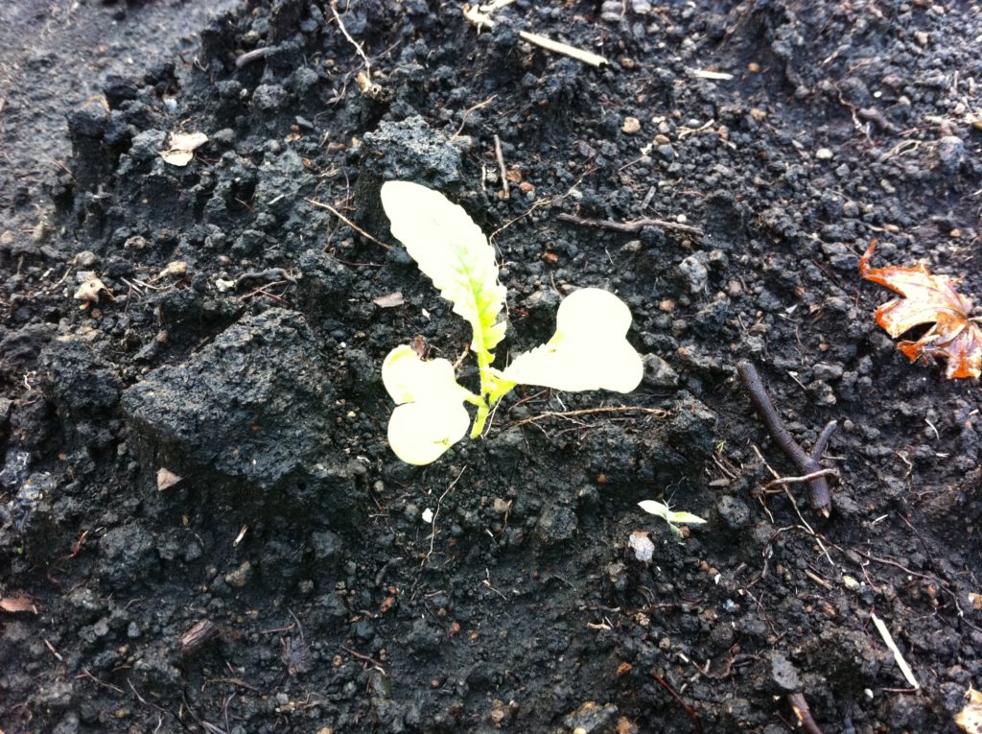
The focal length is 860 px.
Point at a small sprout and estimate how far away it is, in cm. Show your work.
Pixel: (484, 309)
Opposite edges: (382, 204), (629, 391)
Size in pixels = √((629 − 382)² + (391 − 204)²) = 310 px
Real size ≈ 5.4 cm
Depth = focal length × real size / size in pixels = 860 × 5.4 / 310 = 15.0 cm
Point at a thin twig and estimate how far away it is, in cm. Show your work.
Pixel: (789, 441)
Opposite edges: (740, 363), (830, 504)
Size in pixels = √((830 − 740)² + (504 − 363)²) = 167 px
Real size ≈ 3.3 cm
Depth = focal length × real size / size in pixels = 860 × 3.3 / 167 = 17.0 cm
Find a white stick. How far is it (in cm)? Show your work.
Pixel: (895, 651)
Opposite edges: (872, 612), (917, 688)
Size in pixels = √((917 − 872)² + (688 − 612)²) = 88 px
Real size ≈ 1.5 cm
Depth = focal length × real size / size in pixels = 860 × 1.5 / 88 = 14.7 cm
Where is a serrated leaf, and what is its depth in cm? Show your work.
Pixel: (449, 255)
Opposite edges: (398, 180), (503, 336)
Size in pixels = √((503 − 398)² + (336 − 180)²) = 188 px
Real size ≈ 3.3 cm
Depth = focal length × real size / size in pixels = 860 × 3.3 / 188 = 15.1 cm
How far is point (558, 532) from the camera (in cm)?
16.0
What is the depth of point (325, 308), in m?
0.17
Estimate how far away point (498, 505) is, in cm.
16.3
